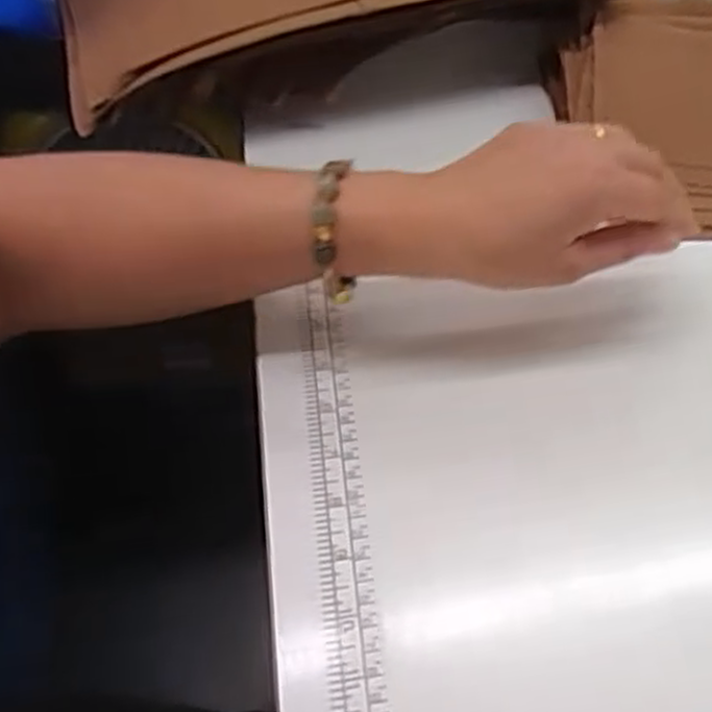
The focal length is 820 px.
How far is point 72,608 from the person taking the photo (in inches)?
37.42

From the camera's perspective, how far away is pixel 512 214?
1.197 ft

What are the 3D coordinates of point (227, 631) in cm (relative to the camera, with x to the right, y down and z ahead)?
(-13.2, 30.3, 94.2)

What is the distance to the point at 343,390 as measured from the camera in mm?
416

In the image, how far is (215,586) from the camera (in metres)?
0.97

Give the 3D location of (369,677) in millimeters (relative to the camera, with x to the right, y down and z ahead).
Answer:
(8, 131, 339)

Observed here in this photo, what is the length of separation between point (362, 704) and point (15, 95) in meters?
0.49

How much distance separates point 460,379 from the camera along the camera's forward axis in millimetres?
422

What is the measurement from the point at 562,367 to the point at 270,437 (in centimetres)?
15.5

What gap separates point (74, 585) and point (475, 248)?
2.442 feet

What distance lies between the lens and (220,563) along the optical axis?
98.3cm

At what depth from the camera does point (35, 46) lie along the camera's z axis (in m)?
0.59

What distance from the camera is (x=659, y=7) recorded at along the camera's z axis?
52.3 cm

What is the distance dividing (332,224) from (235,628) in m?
0.69

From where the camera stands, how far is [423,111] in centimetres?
54.6

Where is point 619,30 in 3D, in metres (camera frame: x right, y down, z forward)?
(0.175, -0.214, 0.511)

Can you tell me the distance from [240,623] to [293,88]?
2.072ft
